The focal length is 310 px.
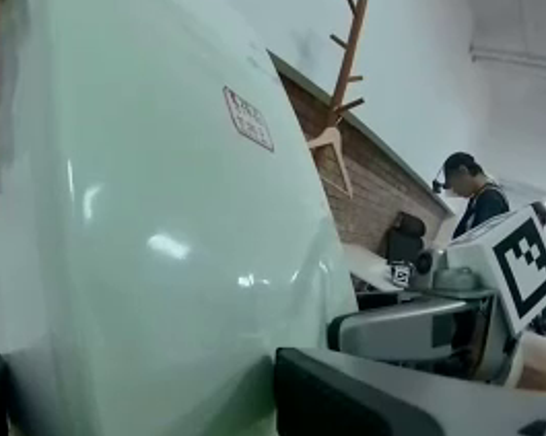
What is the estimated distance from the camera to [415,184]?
2824 mm

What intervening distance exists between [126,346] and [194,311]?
2.4cm

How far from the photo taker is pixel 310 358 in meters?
0.090

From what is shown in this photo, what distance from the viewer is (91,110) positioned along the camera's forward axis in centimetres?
6.6

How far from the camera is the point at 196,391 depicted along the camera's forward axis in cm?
7.6

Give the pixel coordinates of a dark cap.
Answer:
(460, 163)

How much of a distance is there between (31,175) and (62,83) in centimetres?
2.5

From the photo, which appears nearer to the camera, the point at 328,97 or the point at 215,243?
the point at 215,243

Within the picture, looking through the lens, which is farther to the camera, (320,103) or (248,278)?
(320,103)

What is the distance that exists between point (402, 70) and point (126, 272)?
1925mm

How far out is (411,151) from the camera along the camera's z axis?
2.115m

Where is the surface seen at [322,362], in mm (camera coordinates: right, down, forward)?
(15, 39, 86)

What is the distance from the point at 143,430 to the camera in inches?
2.33

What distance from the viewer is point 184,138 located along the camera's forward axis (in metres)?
0.095

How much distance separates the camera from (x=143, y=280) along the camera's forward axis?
0.227 feet

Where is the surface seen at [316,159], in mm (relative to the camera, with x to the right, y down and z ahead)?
(133, -174, 981)

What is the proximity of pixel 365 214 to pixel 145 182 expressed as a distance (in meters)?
2.218

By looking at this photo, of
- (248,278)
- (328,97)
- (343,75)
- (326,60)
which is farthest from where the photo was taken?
(328,97)
